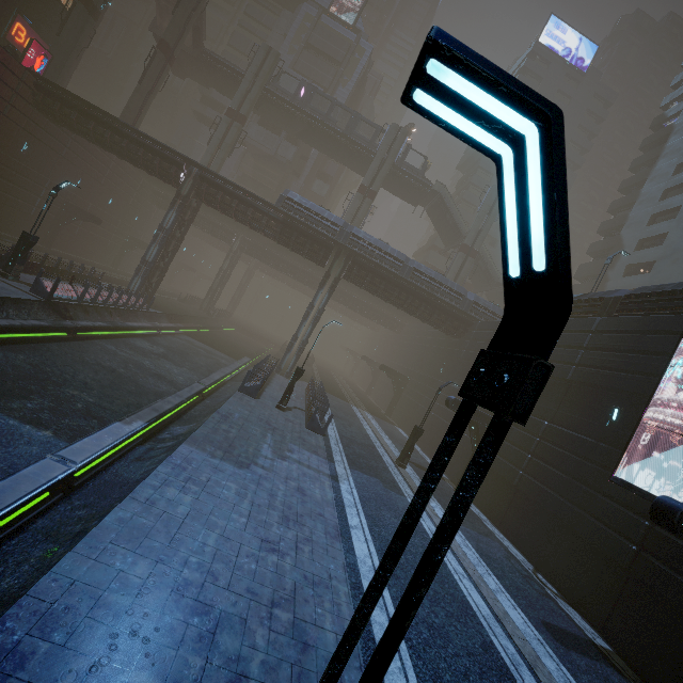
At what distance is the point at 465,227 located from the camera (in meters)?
43.0

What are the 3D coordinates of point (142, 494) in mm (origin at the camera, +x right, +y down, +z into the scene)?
(-4075, 3136, 6992)

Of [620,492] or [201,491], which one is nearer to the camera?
[201,491]

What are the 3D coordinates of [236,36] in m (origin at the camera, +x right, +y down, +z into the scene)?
(-16.57, -48.04, 53.84)

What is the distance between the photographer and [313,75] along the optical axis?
51.2 metres

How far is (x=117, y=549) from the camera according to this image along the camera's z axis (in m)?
5.52

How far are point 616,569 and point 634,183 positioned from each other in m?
47.5

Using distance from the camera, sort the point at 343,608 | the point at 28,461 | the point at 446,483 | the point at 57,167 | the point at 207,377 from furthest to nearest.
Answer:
the point at 57,167 → the point at 446,483 → the point at 207,377 → the point at 28,461 → the point at 343,608

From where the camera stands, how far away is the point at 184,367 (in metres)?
21.3

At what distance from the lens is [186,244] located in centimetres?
6372

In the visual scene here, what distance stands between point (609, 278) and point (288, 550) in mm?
44527

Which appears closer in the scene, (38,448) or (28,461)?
(28,461)

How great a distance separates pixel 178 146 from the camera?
52.5 meters

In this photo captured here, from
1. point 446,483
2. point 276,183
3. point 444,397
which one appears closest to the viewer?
point 446,483

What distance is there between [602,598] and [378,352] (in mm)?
47440

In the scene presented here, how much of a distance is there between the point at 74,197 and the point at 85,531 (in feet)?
131

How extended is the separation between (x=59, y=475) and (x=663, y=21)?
132785 mm

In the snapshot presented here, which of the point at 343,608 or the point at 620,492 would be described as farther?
the point at 620,492

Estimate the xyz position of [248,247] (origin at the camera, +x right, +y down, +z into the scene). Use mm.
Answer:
(-12911, -13059, 47219)

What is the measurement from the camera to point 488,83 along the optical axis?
1.20 metres

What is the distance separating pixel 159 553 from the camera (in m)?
5.83

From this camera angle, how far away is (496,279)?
43.8 meters

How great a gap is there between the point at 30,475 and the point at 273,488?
216 inches
